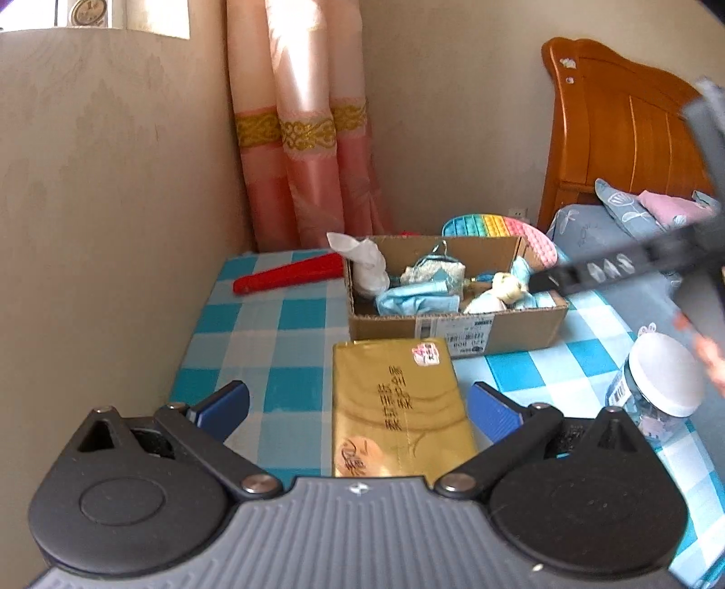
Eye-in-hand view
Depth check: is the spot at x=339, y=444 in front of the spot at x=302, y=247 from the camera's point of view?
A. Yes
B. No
A

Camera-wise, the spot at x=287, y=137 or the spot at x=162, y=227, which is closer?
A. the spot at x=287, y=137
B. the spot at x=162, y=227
B

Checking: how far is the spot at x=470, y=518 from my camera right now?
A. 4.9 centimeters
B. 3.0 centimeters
A

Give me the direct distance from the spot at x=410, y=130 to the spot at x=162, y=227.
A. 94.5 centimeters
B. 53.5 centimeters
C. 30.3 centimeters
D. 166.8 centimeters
A

